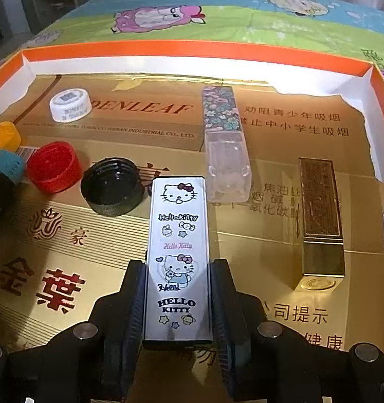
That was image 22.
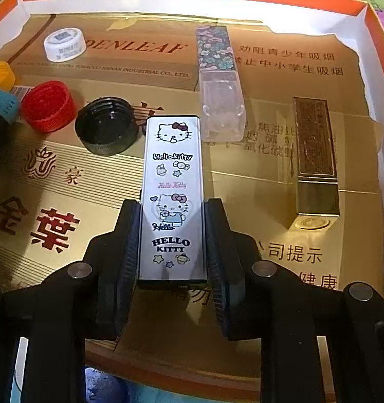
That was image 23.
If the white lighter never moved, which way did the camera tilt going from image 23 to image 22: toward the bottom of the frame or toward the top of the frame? toward the top of the frame
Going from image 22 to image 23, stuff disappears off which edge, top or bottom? top
